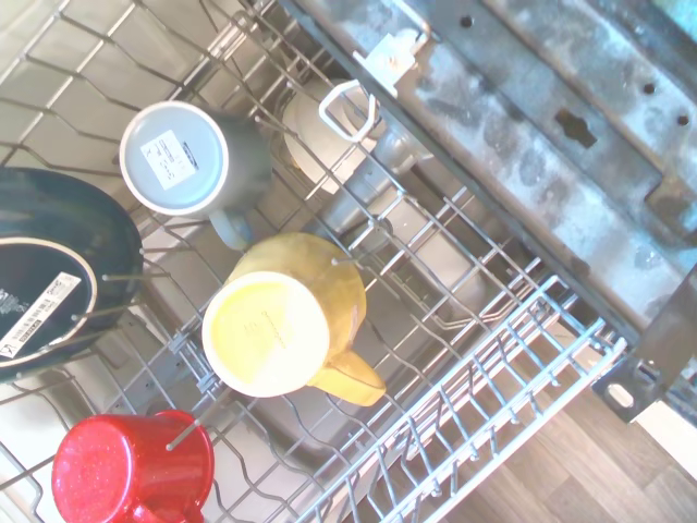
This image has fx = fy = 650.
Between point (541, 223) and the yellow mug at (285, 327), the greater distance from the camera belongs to the yellow mug at (285, 327).
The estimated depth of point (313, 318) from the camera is 40 centimetres.
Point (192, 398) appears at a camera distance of 58 centimetres.
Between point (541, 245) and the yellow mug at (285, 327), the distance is 17 centimetres.
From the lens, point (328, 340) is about 39 centimetres away.
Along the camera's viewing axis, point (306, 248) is 43 centimetres out.
